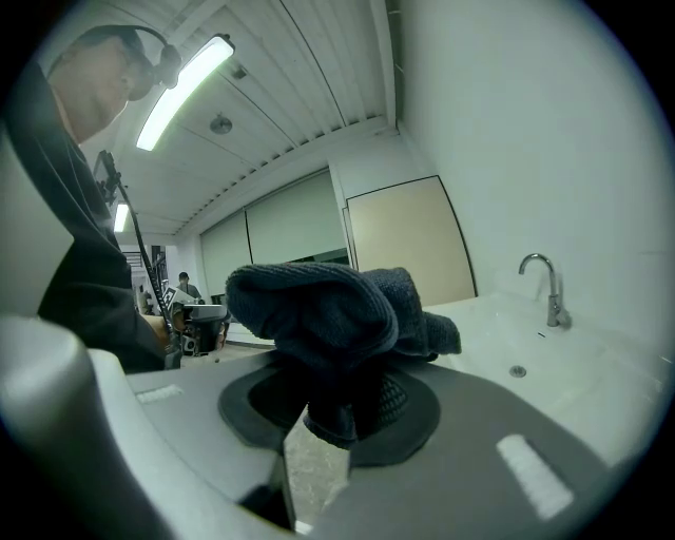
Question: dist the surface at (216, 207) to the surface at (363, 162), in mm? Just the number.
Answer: 2956

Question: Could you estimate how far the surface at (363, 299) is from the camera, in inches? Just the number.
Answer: 2.8

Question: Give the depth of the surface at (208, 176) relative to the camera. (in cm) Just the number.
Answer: 205.8

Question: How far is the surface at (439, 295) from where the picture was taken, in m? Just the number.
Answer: 1.115

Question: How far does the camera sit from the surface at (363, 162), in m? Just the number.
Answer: 1.861

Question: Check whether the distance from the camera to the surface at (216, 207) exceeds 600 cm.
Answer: no

